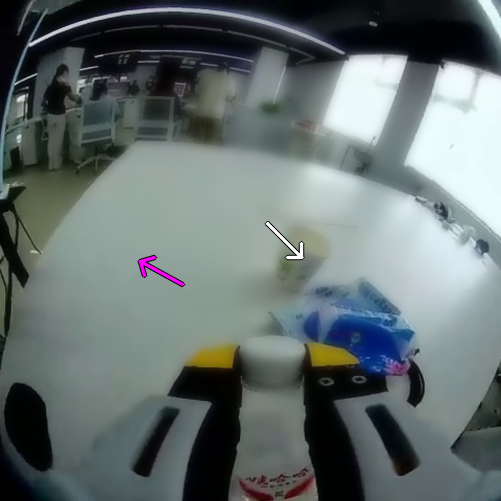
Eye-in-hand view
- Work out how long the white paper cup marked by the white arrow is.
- About 99 millimetres
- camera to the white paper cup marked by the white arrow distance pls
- About 287 millimetres
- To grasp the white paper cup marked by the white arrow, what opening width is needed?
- About 60 millimetres
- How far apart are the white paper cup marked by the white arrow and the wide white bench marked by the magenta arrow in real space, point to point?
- About 239 millimetres
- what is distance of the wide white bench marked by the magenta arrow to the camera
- About 292 millimetres
